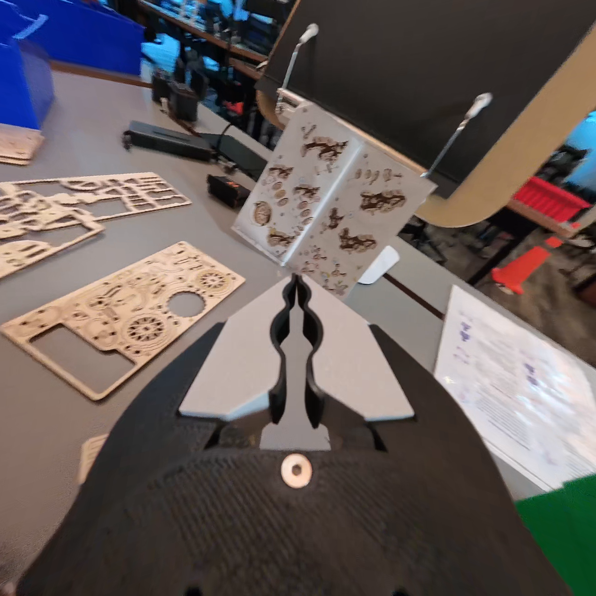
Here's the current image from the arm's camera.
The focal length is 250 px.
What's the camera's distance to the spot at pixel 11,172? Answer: The z-distance from the camera to the spot at pixel 11,172 is 10.9 inches.
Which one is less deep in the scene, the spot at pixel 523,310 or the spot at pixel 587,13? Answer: In this photo, of the spot at pixel 523,310 and the spot at pixel 587,13, the one closer to the camera is the spot at pixel 587,13.
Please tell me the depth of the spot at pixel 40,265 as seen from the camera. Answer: The depth of the spot at pixel 40,265 is 8.4 inches.
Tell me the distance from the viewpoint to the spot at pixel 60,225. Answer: Relative to the camera, the spot at pixel 60,225 sits at a depth of 9.7 inches.
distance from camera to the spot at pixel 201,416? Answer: The spot at pixel 201,416 has a depth from the camera of 2.5 inches.
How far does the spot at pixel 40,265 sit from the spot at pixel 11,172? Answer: The actual distance between the spot at pixel 11,172 and the spot at pixel 40,265 is close to 6.4 inches.
